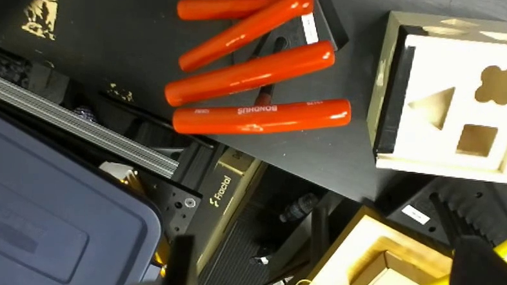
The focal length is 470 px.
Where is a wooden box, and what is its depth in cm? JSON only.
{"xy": [466, 71], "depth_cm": 46.0}
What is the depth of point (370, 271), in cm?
71.0
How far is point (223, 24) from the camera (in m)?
0.612
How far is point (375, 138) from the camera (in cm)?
54.0
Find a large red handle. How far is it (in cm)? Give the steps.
Pixel: (265, 71)
Edges: (166, 98), (334, 51)
Apparent span = sqrt((334 - 166)^2 + (98 - 51)^2) = 174 px
True span ≈ 13.9 cm
Distance = focal length * true span / apparent span = 470 * 13.9 / 174 = 37.5 cm
